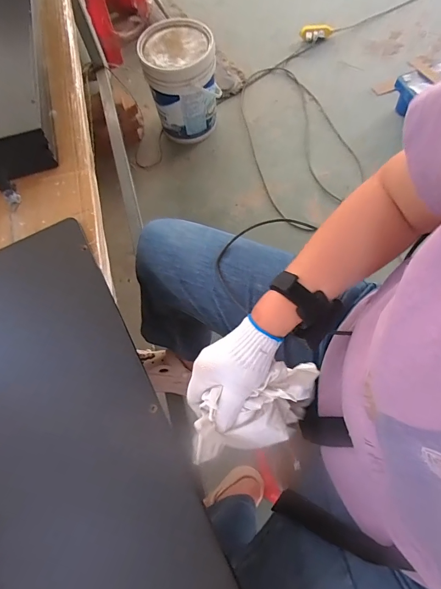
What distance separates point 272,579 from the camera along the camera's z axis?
0.409 metres

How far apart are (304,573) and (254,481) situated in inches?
16.78

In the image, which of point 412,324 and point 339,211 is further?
point 339,211

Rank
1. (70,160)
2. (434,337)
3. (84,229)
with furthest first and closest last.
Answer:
1. (70,160)
2. (84,229)
3. (434,337)

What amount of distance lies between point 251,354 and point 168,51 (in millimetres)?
1578

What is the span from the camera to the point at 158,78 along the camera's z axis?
4.579 ft

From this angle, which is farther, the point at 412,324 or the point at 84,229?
the point at 84,229

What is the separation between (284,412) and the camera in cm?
41.4

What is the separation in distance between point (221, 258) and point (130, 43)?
2.148 meters

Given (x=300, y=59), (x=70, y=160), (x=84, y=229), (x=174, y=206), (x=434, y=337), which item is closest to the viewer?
(x=434, y=337)

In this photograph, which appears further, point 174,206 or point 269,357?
point 174,206

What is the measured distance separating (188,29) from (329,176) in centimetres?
90.8

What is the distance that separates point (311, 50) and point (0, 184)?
2.175 metres

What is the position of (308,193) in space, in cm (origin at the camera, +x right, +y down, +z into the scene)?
(40.4, -46.1, 154.1)

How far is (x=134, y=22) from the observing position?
2.153 meters

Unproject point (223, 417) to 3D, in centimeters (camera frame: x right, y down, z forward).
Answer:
(0.3, 13.6, 38.0)

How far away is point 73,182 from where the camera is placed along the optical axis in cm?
54.3

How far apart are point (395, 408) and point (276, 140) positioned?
1.795 meters

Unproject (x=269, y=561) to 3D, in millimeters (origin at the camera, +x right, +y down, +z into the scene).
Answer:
(60, 324, 423)

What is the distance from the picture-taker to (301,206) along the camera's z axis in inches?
60.02

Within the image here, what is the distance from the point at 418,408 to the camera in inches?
8.07

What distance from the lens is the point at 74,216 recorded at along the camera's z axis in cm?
50.9

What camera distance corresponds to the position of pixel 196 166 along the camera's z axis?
1659 mm
